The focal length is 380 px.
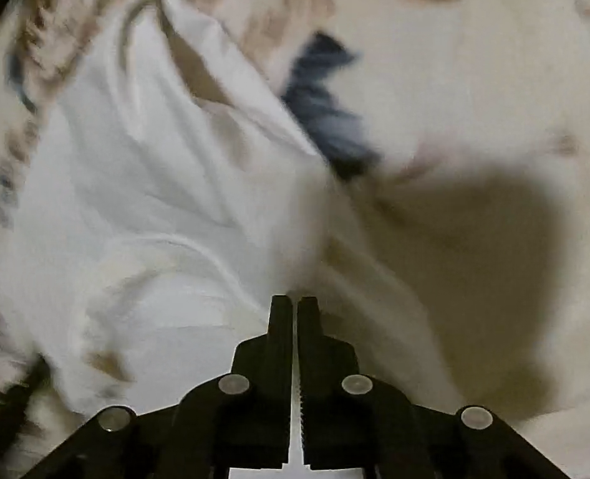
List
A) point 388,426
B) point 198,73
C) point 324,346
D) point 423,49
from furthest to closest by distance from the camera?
point 198,73 > point 423,49 > point 324,346 > point 388,426

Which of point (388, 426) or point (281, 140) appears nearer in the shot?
point (388, 426)

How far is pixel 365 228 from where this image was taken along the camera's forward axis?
16.0cm

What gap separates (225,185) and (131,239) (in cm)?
8.5

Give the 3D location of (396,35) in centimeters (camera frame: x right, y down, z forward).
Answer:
(4.1, -8.1, 13.7)

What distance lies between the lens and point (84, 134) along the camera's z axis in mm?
218

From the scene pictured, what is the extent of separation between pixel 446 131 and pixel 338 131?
0.05 m

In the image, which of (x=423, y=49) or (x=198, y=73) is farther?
(x=198, y=73)

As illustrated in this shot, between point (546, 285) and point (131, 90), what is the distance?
21.6 cm

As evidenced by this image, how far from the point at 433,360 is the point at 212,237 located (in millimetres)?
113

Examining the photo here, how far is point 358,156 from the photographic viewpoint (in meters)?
0.16

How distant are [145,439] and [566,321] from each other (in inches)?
6.07

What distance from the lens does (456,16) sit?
123 mm

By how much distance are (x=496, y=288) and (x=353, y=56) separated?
4.41 inches

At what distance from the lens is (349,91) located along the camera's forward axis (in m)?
0.15

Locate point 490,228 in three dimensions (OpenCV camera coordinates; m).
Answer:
(0.076, -0.003, 0.137)

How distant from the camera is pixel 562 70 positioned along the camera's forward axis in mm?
108

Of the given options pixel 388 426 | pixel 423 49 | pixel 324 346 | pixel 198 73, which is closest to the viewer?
pixel 388 426

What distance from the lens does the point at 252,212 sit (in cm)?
15.9

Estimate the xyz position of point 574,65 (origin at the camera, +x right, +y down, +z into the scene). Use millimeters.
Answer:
(104, -62, 105)

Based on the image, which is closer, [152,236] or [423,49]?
[423,49]

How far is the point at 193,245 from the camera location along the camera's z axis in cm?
18.5

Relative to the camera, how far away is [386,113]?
14.8cm
